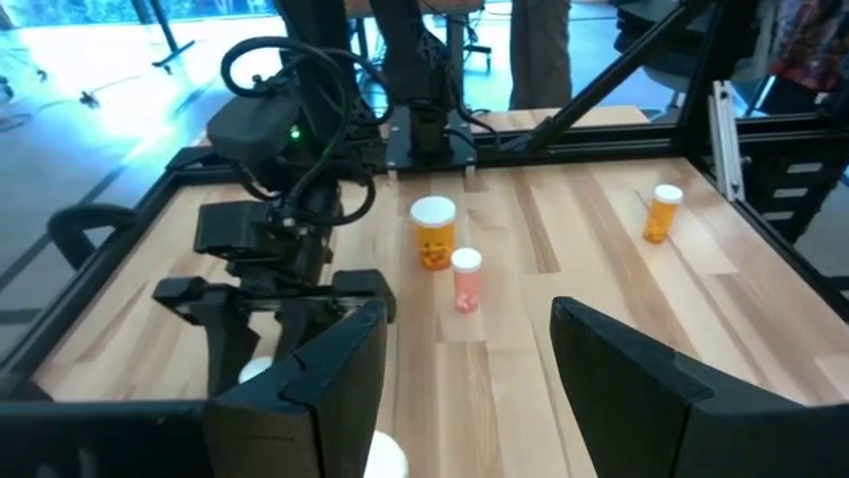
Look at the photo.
Input: Name the horizontal side of the gripper, as seen in the picture, where the orange bottle at 667,198 is.
Output: right
Input: Which way along the image's horizontal axis does the white cap at 434,210 need to go to meet the orange bottle at 667,198? Reply with left or right.
Output: right
Input: Relative position in the image: is the pinkish-red bottle at 467,259 right or left of the orange bottle at 667,198?
Output: left
Input: Moving 0.52 metres along the pointing direction, do the gripper's fingertips overshoot the orange bottle at 667,198?
Output: Yes.
Input: Advancing 0.19 metres: do the gripper fingertips stop short of the pinkish-red bottle at 467,259?
Output: Yes.
